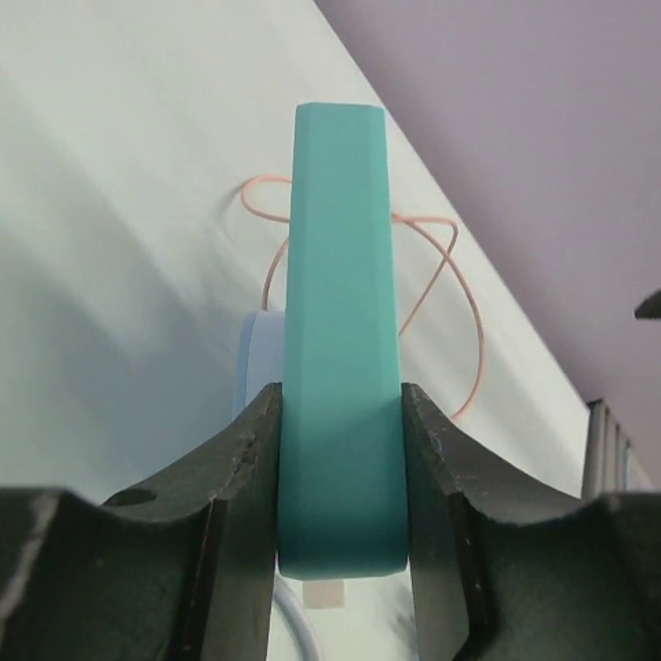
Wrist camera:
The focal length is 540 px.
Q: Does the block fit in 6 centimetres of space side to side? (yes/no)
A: Yes.
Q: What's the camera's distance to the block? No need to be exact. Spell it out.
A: Fourteen centimetres.
